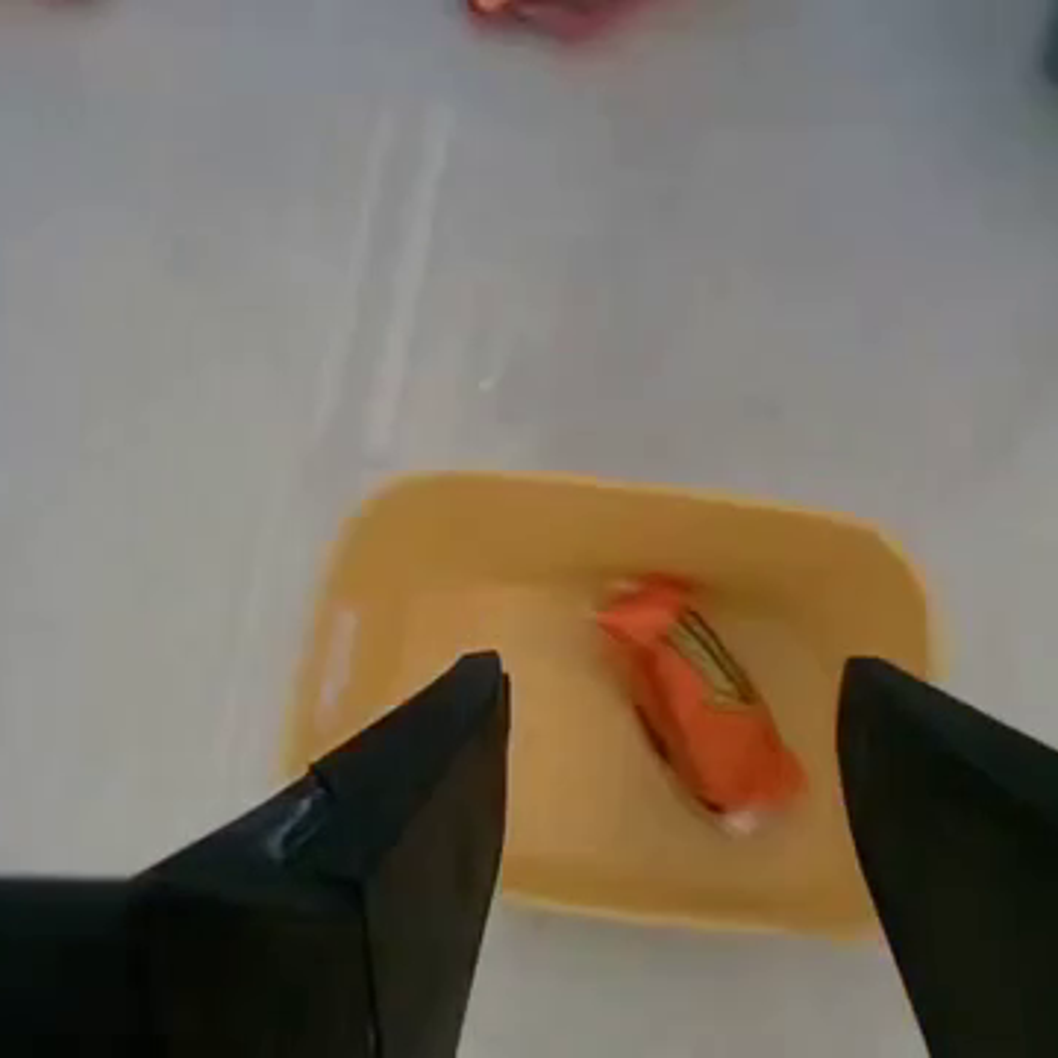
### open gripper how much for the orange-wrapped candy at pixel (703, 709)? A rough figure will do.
31 mm

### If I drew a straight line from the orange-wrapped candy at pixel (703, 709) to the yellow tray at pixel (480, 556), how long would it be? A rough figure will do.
77 mm

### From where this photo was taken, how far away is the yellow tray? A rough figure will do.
279 mm

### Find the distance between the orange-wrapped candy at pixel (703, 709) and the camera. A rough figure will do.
261 mm

